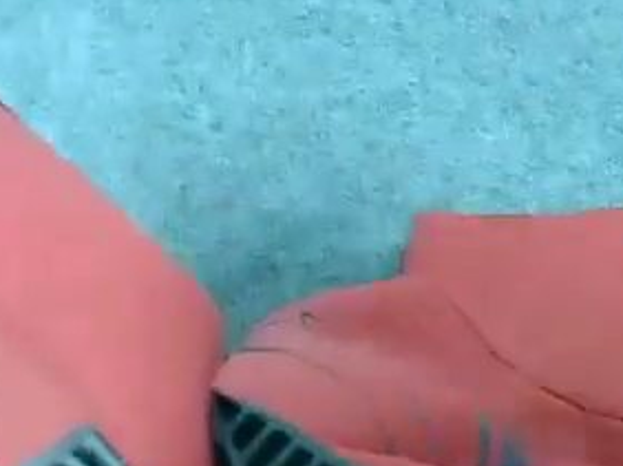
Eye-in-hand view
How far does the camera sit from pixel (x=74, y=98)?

Roughly 44.0 centimetres from the viewpoint.

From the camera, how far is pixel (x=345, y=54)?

48.0 centimetres or so.

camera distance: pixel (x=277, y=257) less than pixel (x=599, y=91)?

Yep

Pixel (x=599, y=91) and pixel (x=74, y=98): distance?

Estimated: 25.3 centimetres.

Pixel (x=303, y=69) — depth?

It's about 47.1 centimetres away.

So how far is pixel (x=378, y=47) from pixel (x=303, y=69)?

Looks like 4.1 centimetres.

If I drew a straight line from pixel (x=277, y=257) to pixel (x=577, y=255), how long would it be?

approx 13.1 centimetres

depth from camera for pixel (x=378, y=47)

Close to 48.5 centimetres.

